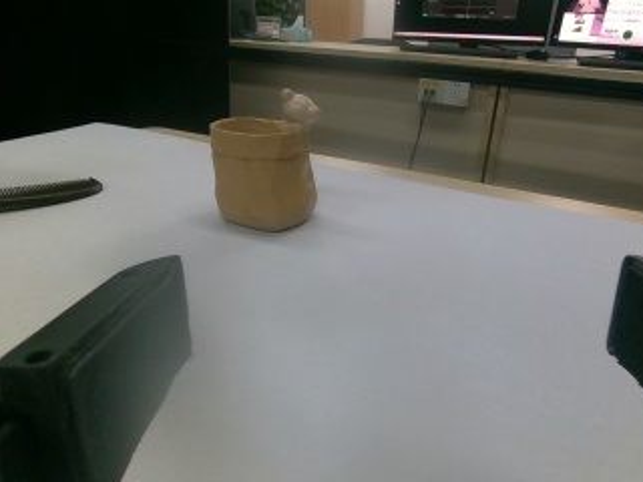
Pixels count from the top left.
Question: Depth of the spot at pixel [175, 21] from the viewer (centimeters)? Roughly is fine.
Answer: 120 centimeters or so.

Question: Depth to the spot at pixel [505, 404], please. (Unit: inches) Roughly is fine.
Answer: Its depth is about 8 inches.

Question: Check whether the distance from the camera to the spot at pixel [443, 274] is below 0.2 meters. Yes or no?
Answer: no

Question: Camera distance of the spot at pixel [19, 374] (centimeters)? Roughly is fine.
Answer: Around 6 centimeters.

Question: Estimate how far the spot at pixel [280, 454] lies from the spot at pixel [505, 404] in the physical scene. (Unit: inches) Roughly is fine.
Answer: Around 4 inches, point to point.

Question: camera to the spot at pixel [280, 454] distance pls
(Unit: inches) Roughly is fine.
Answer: Roughly 7 inches.

